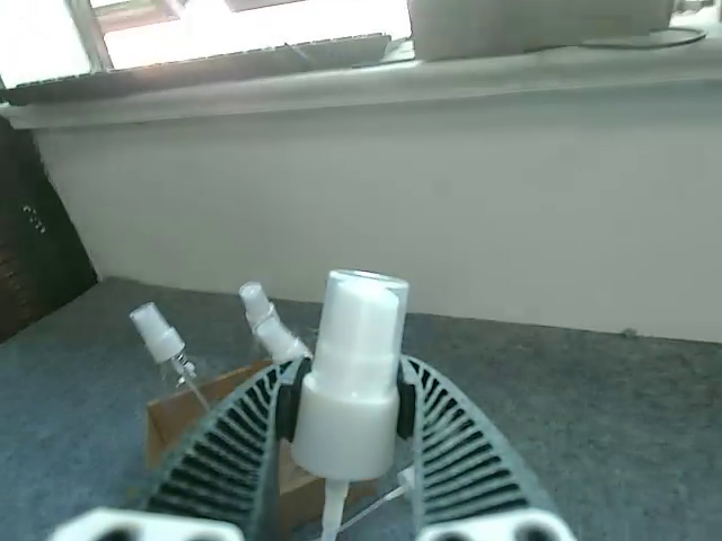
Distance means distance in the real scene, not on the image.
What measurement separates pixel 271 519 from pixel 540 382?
392 mm

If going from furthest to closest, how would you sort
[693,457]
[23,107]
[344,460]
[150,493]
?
[23,107] → [693,457] → [344,460] → [150,493]

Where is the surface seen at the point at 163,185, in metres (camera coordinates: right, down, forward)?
(-0.251, -0.102, 0.606)

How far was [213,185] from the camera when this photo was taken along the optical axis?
22.54 inches

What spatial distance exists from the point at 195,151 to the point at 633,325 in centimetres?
47.6

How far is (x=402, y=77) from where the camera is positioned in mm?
382

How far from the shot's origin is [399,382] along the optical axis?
0.12 metres

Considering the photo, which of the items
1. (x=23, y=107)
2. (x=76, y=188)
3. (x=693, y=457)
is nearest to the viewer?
(x=693, y=457)

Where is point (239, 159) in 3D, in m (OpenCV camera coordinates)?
(-0.142, -0.118, 0.537)

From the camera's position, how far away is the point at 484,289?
51.1 cm

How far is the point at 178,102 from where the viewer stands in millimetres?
484

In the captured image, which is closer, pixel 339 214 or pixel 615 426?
pixel 615 426

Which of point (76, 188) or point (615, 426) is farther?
point (76, 188)

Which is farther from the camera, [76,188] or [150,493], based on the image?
[76,188]

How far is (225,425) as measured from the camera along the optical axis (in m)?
0.10

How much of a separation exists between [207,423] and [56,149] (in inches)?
27.24

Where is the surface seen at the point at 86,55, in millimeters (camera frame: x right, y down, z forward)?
(-400, -299, 708)

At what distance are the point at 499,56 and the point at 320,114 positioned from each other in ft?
0.58

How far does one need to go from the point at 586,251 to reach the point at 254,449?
0.41 meters

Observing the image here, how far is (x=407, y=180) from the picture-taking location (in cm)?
47.1

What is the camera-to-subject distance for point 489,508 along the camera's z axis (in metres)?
0.08

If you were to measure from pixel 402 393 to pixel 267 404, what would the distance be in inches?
1.16

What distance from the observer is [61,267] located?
0.71 m
